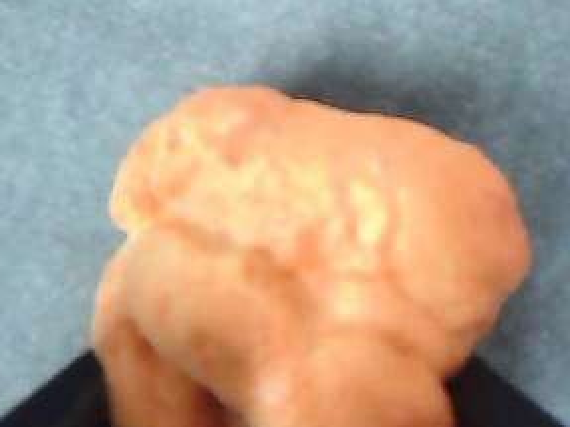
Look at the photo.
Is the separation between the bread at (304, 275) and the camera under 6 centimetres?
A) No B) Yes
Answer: A
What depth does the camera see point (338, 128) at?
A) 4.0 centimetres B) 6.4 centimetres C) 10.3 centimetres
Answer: C
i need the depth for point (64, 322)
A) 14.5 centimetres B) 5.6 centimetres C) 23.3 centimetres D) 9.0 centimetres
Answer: A
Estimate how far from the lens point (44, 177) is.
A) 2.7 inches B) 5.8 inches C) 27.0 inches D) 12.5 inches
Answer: B
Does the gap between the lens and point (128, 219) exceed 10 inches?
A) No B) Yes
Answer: A
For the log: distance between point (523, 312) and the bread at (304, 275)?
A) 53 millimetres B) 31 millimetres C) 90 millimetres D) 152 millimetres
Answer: A
